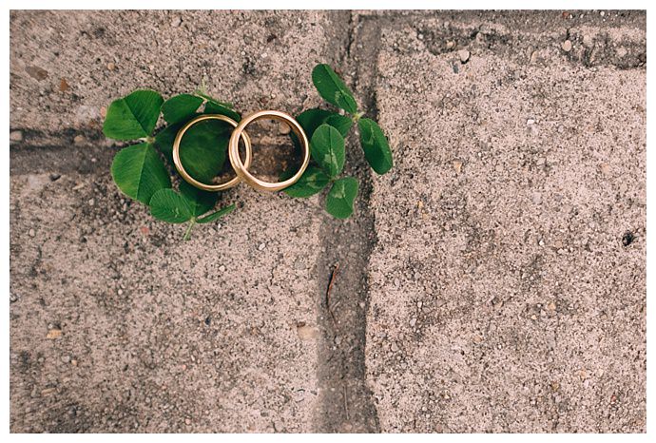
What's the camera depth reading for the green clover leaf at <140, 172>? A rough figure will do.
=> Around 23 cm.
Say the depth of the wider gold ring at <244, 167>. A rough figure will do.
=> Around 23 cm.
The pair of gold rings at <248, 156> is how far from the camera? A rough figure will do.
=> Around 24 cm.
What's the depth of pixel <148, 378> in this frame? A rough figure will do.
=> Around 25 cm.
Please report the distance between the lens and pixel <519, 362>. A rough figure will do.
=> Around 25 cm.
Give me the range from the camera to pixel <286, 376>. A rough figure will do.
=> Around 25 cm.
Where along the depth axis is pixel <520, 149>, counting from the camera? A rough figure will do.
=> Around 25 cm.
